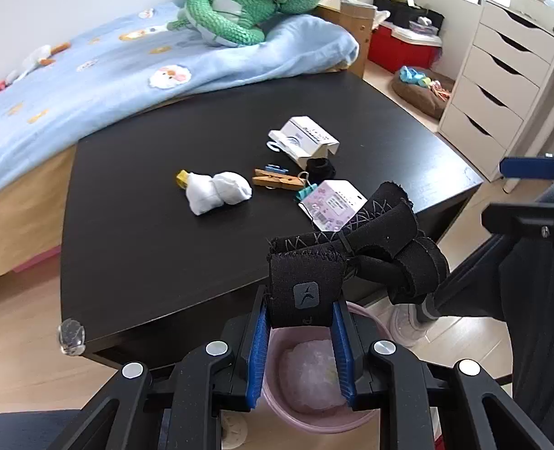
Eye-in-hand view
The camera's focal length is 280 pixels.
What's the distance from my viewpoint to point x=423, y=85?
Roughly 117 cm
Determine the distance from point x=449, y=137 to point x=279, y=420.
Roughly 123 cm
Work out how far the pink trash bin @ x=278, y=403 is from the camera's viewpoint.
Roughly 34 cm
